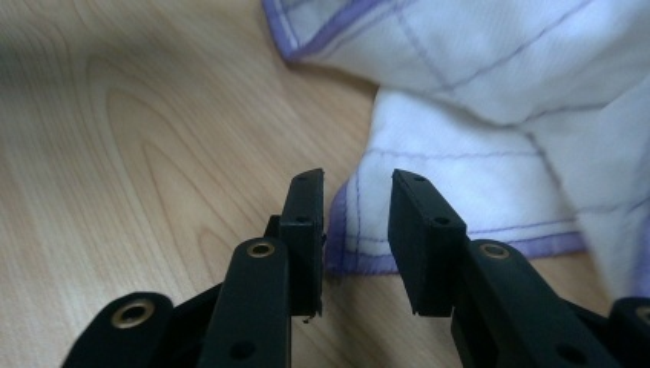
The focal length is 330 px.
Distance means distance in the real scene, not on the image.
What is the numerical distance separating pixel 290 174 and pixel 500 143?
94mm

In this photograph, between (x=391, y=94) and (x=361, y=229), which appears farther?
(x=391, y=94)

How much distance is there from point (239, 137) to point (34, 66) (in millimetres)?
112

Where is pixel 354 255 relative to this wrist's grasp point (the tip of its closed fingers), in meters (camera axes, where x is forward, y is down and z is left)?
(0.005, 0.019, -0.002)

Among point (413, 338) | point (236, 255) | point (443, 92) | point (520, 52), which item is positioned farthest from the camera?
point (443, 92)

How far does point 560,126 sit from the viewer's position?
14.1 cm

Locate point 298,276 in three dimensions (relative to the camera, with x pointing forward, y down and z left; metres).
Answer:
(0.074, 0.021, 0.006)

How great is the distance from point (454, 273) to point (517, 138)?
0.103m

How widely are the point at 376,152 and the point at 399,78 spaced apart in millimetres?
39

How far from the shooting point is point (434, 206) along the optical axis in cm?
7.9

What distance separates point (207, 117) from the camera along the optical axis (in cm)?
14.9

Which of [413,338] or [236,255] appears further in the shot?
[413,338]

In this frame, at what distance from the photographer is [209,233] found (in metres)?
0.120

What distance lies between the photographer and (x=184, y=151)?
13.9 centimetres

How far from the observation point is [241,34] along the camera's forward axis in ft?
0.598

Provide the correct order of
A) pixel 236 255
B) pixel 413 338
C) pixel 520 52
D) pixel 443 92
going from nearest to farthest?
pixel 236 255 < pixel 413 338 < pixel 520 52 < pixel 443 92

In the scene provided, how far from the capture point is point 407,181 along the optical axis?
0.298 ft

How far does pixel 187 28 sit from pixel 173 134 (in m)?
0.076

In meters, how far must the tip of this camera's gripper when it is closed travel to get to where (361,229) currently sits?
0.011

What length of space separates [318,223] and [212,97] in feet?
0.356

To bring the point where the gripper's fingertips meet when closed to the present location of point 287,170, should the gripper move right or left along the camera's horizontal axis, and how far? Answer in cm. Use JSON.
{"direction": "left", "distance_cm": 2.4}

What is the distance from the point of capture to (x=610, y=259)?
11.4 centimetres

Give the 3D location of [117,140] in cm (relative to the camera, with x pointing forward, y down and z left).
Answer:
(14.0, -1.8, 8.8)

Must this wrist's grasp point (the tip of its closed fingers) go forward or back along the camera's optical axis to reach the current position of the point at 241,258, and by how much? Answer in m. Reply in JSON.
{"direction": "back", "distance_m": 0.046}

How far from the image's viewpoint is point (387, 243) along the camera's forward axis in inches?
4.70

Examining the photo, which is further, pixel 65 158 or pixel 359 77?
pixel 359 77

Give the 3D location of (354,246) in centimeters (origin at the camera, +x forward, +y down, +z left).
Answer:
(11.8, 2.2, -1.1)
